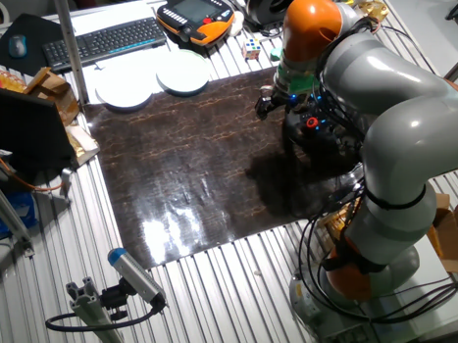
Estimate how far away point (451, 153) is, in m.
0.702
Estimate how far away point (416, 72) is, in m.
0.800
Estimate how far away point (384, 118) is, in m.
0.735
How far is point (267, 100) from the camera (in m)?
1.239
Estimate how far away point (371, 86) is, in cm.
82.1
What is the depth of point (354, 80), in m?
0.833
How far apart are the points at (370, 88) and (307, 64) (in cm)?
25.7
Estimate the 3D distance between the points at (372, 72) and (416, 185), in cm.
22.3
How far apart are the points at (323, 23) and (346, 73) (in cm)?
16.3
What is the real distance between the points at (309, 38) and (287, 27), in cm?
6.4
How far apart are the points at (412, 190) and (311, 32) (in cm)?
40.4
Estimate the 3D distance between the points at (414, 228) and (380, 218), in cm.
6.3
